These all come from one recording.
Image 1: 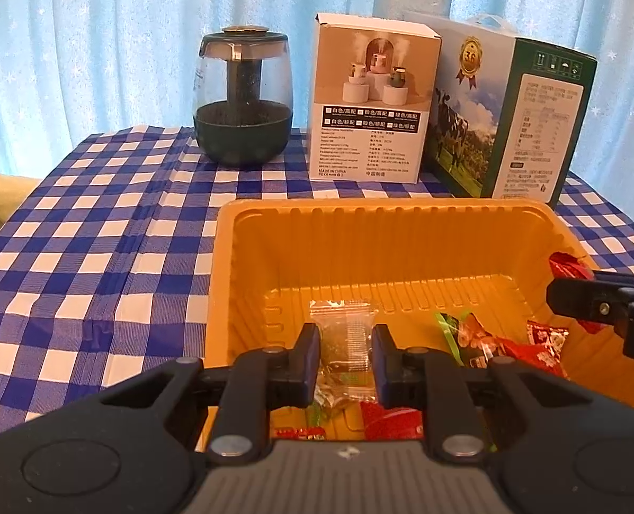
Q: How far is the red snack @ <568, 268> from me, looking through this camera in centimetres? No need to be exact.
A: 17 centimeters
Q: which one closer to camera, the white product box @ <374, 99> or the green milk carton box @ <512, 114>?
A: the green milk carton box
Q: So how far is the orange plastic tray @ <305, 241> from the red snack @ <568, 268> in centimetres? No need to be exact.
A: 18 centimeters
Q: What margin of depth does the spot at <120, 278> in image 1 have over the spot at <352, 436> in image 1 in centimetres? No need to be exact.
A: 9 centimeters
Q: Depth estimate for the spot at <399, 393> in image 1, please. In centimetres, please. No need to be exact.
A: 9 centimeters
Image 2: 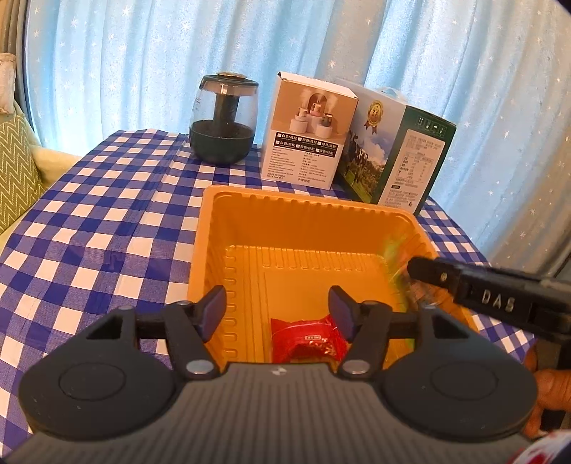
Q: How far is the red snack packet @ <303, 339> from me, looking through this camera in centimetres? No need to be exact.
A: 20 centimeters
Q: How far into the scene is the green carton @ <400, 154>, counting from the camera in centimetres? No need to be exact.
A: 38 centimeters
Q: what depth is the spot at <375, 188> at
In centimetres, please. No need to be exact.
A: 41 centimeters
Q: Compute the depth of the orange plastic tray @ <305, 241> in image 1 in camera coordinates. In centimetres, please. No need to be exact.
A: 29 centimeters
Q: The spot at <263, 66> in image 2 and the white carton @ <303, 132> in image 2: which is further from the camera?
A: the spot at <263, 66> in image 2
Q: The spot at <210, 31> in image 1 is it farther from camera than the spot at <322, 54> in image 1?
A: yes
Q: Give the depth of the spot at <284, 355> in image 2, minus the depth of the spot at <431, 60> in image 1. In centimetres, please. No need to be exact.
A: -18 centimeters
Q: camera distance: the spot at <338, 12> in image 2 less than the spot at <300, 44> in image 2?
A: yes
